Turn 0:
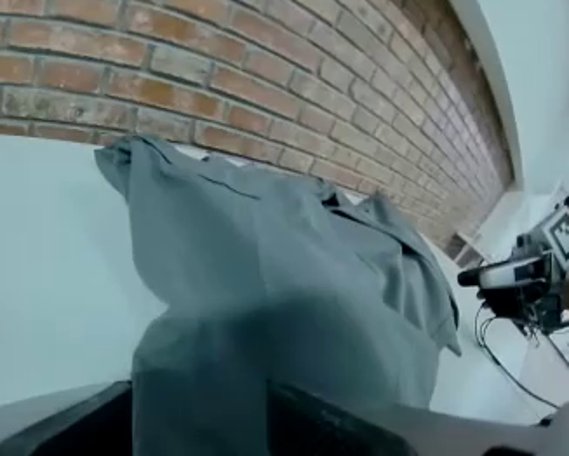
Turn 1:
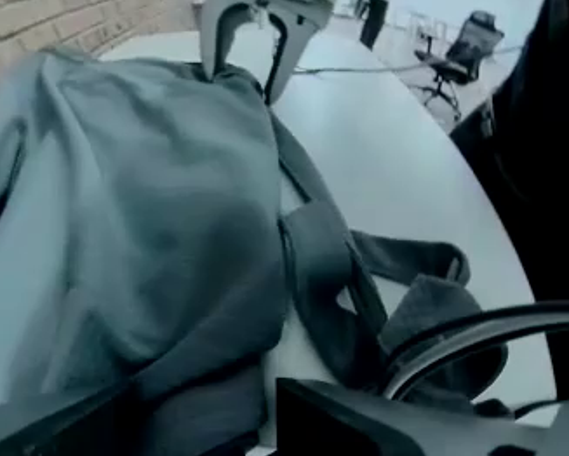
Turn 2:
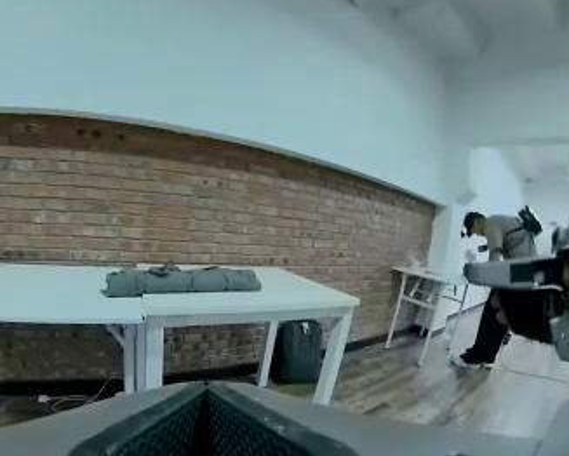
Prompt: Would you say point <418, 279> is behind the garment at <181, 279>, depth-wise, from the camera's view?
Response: Yes

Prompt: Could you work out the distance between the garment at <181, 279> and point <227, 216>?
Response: 688 millimeters

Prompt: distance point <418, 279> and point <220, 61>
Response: 2459 millimeters

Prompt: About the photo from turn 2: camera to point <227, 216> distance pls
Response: 1415 millimeters

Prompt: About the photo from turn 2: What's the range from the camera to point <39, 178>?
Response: 825 millimeters

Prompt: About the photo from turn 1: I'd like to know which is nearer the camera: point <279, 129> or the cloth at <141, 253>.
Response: The cloth at <141, 253>

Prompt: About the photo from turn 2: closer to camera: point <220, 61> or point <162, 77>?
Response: Point <162, 77>

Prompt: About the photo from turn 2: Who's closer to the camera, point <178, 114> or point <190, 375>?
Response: Point <178, 114>

